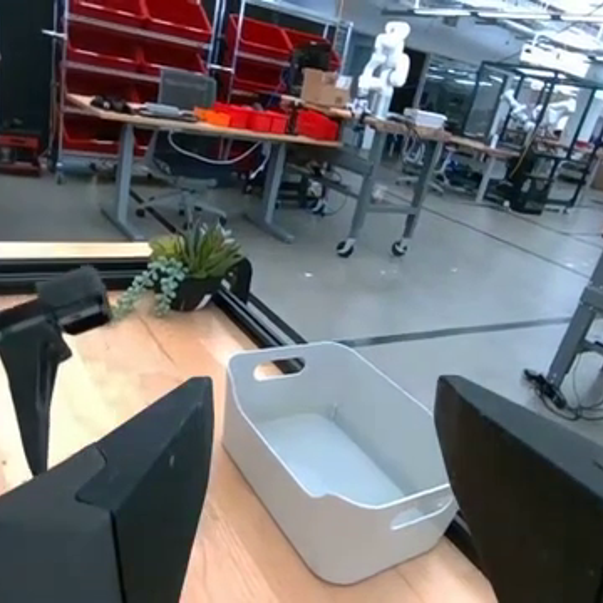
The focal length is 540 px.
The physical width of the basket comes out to 0.152 meters.
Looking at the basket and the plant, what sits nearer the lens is the basket.
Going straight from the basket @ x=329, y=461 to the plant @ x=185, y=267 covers 0.305 meters.
